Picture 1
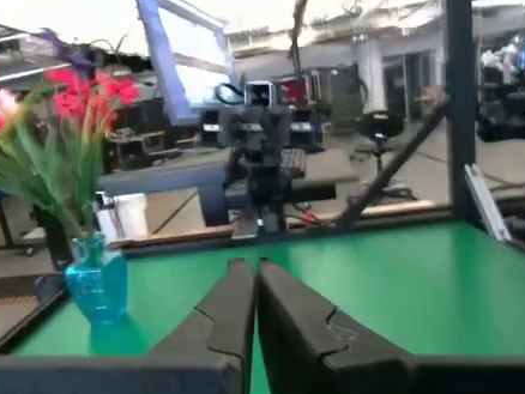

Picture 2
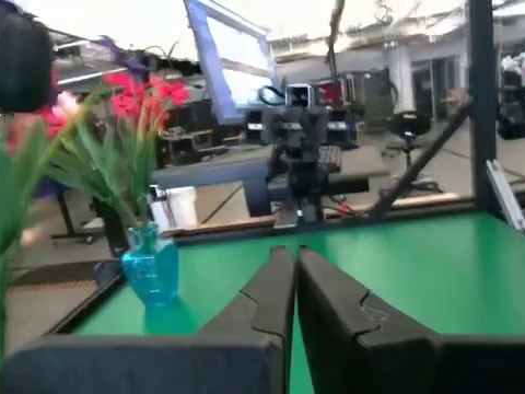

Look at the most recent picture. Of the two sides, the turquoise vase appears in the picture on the left.
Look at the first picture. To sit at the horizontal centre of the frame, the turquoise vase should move right.
